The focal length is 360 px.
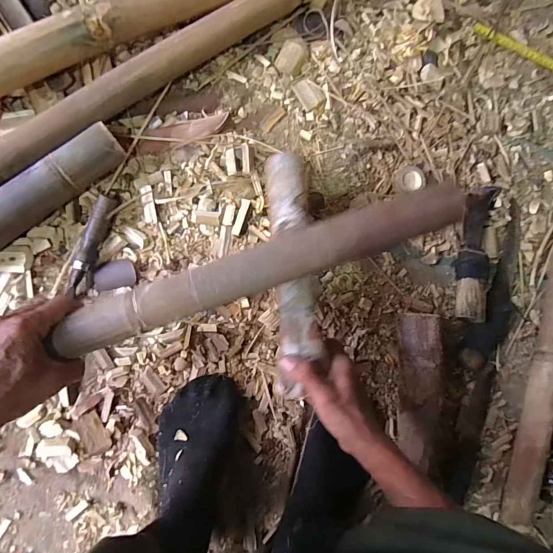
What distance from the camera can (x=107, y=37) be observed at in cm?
49.9

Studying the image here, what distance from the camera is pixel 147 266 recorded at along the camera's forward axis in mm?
532

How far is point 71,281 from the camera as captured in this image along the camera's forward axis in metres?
0.525

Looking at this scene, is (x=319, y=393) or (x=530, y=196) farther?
(x=530, y=196)

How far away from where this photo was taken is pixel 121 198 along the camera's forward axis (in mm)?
532

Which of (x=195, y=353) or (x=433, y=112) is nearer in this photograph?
(x=195, y=353)

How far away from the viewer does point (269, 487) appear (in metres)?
0.539

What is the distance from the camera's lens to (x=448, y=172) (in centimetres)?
58.7

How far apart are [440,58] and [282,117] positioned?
0.294 meters

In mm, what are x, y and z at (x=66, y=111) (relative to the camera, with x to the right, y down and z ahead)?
(-275, -216, 482)

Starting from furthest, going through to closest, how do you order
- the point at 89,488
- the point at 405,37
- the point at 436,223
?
the point at 405,37
the point at 89,488
the point at 436,223

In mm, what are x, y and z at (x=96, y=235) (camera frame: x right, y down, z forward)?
(-250, -57, 511)

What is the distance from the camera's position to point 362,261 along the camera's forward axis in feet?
1.888

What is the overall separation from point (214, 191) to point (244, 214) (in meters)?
0.057

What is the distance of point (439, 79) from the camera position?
23.42 inches

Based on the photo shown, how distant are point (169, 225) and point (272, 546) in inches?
19.22

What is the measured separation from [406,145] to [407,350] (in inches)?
13.17

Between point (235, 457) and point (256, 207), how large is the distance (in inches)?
14.60

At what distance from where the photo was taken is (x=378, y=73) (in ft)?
1.914

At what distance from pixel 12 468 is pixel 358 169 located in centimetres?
65.8

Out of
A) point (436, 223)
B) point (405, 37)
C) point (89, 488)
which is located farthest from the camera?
point (405, 37)

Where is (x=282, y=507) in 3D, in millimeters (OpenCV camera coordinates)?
(10, 342, 534)
